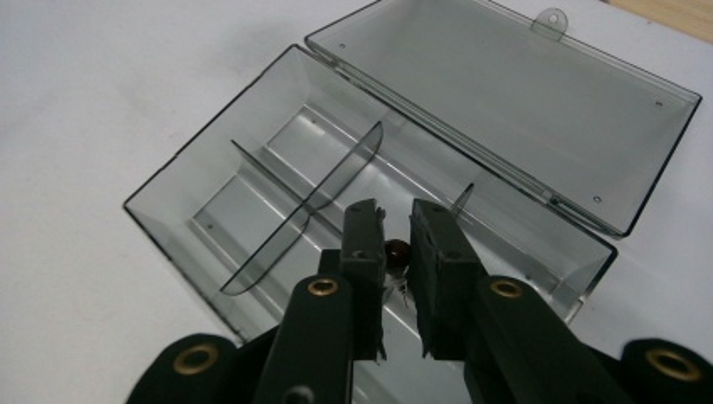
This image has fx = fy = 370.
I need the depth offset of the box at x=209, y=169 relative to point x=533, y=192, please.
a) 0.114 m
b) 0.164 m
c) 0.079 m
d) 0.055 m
d

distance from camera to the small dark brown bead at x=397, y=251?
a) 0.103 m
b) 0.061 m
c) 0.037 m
a

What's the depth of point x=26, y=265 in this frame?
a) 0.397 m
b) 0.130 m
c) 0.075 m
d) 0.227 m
d

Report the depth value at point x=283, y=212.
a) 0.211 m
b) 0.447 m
a

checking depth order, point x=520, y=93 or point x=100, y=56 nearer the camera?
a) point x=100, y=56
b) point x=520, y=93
b

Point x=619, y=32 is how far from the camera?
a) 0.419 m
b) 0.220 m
b

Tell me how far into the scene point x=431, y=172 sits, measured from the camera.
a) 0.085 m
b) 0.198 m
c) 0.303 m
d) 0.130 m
b

